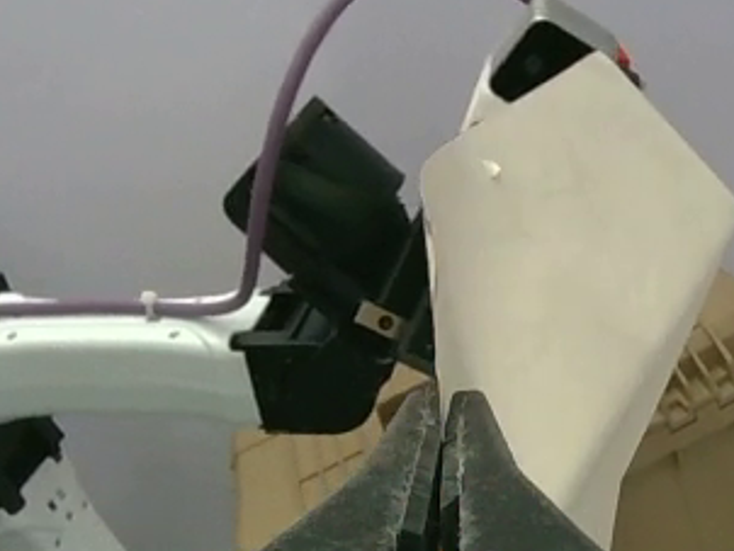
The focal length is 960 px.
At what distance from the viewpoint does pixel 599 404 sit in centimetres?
19.6

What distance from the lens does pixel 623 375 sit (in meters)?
0.205

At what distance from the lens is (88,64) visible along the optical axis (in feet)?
2.673

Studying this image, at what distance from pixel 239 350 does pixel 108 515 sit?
0.573 meters

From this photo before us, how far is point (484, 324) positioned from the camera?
176 millimetres

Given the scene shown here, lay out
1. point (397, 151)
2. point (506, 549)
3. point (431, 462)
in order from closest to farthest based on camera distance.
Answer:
point (506, 549) → point (431, 462) → point (397, 151)

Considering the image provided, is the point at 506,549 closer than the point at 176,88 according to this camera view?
Yes

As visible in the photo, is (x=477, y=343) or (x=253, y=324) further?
(x=253, y=324)

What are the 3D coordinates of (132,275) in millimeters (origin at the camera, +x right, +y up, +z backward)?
(-207, 0, -886)

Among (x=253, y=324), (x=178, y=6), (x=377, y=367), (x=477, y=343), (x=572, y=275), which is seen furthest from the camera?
(x=178, y=6)

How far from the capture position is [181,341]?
50.5 centimetres

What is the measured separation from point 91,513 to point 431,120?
0.427m

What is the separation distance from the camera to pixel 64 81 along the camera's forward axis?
819mm

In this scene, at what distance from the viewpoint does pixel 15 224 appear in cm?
86.5

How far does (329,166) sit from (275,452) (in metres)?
0.384

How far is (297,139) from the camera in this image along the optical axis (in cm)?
43.5

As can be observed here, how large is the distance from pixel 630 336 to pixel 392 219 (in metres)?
0.244

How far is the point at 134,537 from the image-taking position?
0.999m

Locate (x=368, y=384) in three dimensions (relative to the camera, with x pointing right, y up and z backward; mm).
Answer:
(2, -54, -471)

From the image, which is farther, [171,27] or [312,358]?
[171,27]

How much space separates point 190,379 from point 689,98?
551 mm

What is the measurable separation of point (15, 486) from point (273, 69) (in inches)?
15.80

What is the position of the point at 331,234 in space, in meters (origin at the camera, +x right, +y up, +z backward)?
(-0.015, 0.019, -0.443)
